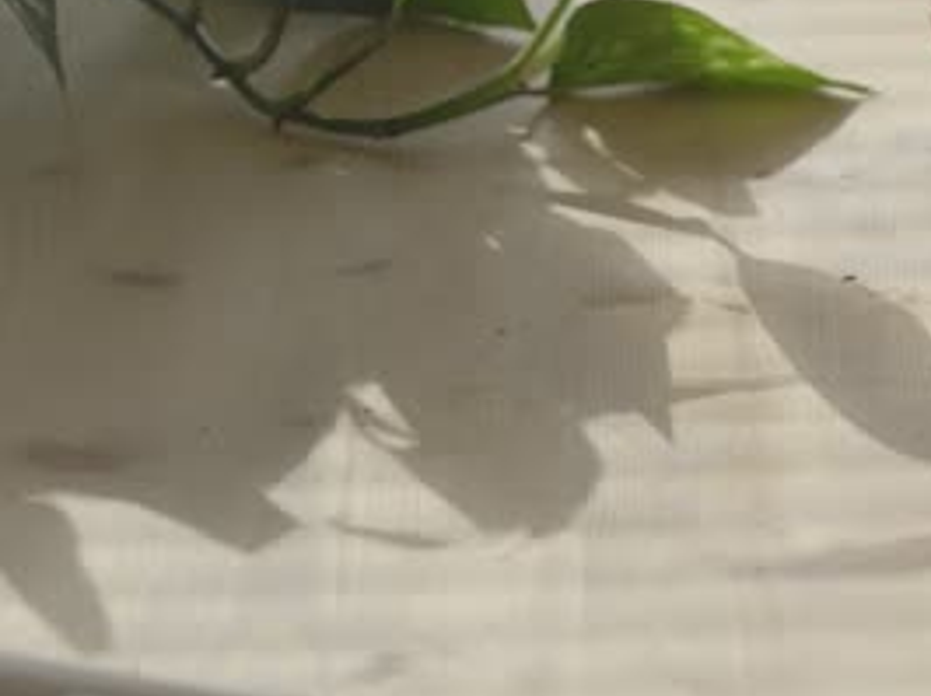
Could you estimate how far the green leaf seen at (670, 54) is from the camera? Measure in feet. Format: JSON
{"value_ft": 4}

